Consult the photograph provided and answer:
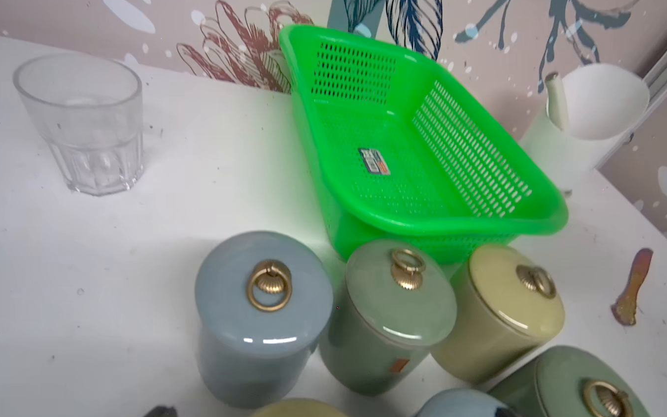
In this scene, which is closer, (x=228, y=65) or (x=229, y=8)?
(x=229, y=8)

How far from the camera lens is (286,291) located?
180mm

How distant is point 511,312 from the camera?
0.23 m

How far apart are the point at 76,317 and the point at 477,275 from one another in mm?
288

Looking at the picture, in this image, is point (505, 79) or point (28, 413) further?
point (505, 79)

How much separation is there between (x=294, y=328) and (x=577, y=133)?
1.818 ft

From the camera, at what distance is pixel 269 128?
46.6 cm

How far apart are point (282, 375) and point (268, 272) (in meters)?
0.06

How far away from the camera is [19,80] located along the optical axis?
254mm

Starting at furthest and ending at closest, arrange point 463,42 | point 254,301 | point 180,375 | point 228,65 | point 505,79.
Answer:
point 505,79 > point 463,42 > point 228,65 > point 180,375 > point 254,301

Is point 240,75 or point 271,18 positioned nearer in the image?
point 271,18

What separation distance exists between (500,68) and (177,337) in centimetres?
68.4

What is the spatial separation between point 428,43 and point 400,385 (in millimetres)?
534

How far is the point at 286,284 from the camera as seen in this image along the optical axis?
18.1 cm

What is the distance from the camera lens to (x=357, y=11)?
0.54 meters

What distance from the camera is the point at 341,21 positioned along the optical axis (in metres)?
0.55

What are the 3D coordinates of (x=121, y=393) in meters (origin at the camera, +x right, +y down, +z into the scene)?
(-0.135, 0.111, 0.208)

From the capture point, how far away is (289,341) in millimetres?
171

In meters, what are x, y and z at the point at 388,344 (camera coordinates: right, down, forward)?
(0.033, 0.077, 0.196)

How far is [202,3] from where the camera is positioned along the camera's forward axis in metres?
0.50

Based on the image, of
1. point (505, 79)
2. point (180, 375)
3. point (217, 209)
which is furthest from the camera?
point (505, 79)

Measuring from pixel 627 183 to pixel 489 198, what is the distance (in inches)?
21.15

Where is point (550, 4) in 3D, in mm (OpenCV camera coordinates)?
(376, -328, 593)
